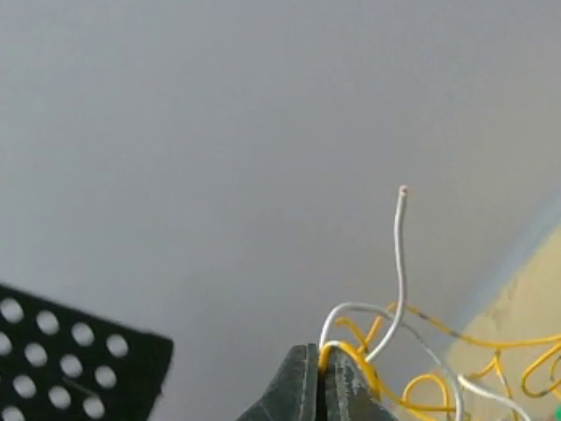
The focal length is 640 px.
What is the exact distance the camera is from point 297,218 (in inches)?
36.00

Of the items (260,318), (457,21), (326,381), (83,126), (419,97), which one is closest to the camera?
(326,381)

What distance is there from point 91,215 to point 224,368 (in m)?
0.36

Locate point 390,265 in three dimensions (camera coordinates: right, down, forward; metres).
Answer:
(0.167, 0.083, 0.948)

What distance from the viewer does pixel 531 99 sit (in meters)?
0.79

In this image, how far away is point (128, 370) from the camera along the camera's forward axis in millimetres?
787

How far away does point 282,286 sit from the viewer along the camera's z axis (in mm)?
988

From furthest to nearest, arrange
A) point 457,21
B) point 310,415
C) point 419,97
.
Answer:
point 419,97 → point 457,21 → point 310,415

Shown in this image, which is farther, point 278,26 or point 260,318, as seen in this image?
point 260,318

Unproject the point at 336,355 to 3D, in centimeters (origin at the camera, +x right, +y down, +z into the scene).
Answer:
(1.2, 3.0, 13.0)

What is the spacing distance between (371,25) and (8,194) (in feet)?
1.80

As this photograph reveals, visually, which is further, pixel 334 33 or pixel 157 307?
pixel 157 307

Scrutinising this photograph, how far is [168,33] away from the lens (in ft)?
2.55

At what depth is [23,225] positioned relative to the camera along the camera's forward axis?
955mm

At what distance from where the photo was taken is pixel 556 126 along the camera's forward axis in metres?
0.80

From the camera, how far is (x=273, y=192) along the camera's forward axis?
0.89 meters

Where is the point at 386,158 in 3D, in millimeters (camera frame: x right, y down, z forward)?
(141, -67, 847)

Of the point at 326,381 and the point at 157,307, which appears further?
the point at 157,307

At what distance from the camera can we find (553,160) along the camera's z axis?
0.83 meters

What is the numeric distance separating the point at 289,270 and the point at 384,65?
1.128 feet

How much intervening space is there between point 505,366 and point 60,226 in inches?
26.21

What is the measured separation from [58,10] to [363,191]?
431mm

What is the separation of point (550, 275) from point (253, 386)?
56.3cm
